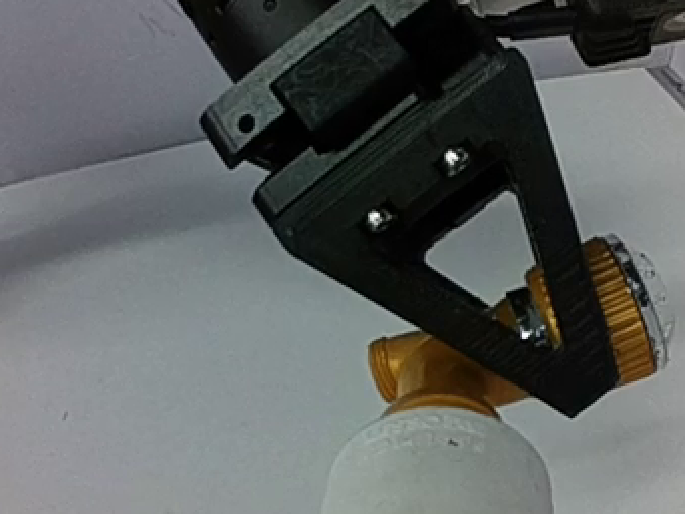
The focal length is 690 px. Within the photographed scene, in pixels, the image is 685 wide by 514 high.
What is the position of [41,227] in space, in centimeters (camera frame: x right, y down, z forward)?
(-25.6, -2.4, 55.1)

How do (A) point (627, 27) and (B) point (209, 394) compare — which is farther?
(B) point (209, 394)

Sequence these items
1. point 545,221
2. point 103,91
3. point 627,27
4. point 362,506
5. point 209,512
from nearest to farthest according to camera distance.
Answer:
point 362,506 → point 545,221 → point 627,27 → point 209,512 → point 103,91

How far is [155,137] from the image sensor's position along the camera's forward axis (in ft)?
2.054

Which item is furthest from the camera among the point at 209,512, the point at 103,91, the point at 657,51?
the point at 657,51

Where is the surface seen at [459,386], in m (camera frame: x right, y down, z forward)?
(0.029, 0.033, 0.171)

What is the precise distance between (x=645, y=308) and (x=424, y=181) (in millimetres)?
62

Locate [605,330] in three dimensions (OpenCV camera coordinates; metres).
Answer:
(0.060, 0.017, 0.150)

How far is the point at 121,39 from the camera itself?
55.0cm

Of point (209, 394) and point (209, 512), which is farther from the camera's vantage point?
point (209, 394)

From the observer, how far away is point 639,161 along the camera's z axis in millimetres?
548

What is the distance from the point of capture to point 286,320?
465mm

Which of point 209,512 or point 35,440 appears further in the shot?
point 35,440

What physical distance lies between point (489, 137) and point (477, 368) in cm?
6.1

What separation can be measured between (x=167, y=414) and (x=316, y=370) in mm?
99

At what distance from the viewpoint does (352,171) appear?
15.0 centimetres

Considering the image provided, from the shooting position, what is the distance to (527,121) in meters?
0.144

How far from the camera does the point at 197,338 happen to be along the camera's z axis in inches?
18.11

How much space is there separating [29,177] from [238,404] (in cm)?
35.1

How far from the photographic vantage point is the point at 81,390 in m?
0.436

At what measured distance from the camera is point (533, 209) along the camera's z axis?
0.488ft

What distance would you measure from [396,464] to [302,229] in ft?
0.226

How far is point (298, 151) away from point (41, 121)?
510 mm
